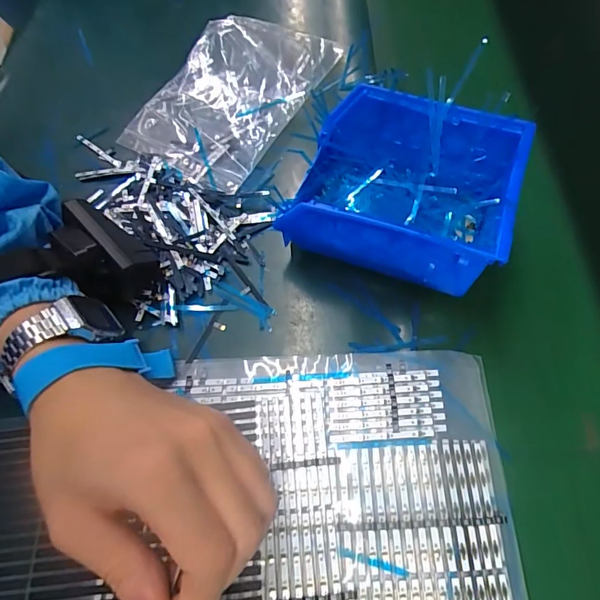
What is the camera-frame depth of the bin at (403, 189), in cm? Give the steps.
Edges: (288, 203), (508, 259)
Real size parallel to the image plane ≈ 15.5 cm
Size in pixels = sqrt((508 - 288)^2 + (259 - 203)^2) = 227 px
Focal length ≈ 440 px
Distance from the camera = focal length * real size / size in pixels = 440 * 15.5 / 227 = 30.0 cm
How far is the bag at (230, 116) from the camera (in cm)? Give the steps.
Edges: (298, 31), (182, 177)
Real size parallel to the image plane ≈ 16.7 cm
Size in pixels = sqrt((298 - 182)^2 + (177 - 31)^2) = 186 px
Distance from the camera = focal length * real size / size in pixels = 440 * 16.7 / 186 = 39.5 cm
